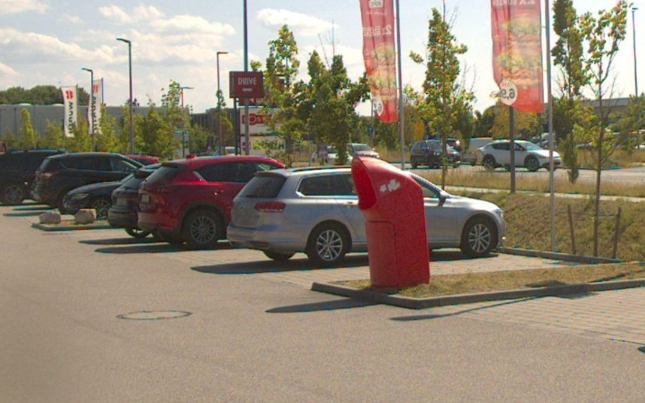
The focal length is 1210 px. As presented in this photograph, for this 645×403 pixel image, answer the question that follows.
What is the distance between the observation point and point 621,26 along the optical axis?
2434 cm

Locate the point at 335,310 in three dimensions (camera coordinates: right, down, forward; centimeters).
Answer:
(15, 112, 1321)

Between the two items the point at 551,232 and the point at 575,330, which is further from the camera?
the point at 551,232

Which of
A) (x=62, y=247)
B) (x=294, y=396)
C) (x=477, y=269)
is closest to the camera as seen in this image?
(x=294, y=396)

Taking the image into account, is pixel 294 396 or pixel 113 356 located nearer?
pixel 294 396

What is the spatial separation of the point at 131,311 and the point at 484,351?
491 cm

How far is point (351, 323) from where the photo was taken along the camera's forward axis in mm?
12159

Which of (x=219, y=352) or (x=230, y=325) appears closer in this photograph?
(x=219, y=352)

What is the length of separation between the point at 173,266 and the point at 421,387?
36.6 feet

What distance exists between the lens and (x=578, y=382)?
8503 mm

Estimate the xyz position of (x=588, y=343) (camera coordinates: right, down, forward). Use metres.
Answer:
(2.30, 1.17, 10.36)

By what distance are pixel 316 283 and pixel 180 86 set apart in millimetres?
54335

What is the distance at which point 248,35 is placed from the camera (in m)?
31.9

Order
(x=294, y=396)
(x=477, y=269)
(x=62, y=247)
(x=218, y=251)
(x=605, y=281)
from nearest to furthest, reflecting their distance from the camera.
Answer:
(x=294, y=396), (x=605, y=281), (x=477, y=269), (x=218, y=251), (x=62, y=247)

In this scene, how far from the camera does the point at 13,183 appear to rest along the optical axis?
4240 centimetres

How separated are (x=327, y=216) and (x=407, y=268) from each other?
178 inches

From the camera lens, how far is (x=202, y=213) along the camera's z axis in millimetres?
22744

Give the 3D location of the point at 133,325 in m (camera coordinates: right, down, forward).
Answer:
(-1.88, 1.18, 12.53)

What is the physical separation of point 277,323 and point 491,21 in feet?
59.2

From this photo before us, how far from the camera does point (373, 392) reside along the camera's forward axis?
8368 millimetres

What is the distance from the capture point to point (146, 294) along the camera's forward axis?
50.3ft

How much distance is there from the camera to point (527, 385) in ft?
27.8

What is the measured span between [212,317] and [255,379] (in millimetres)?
3725
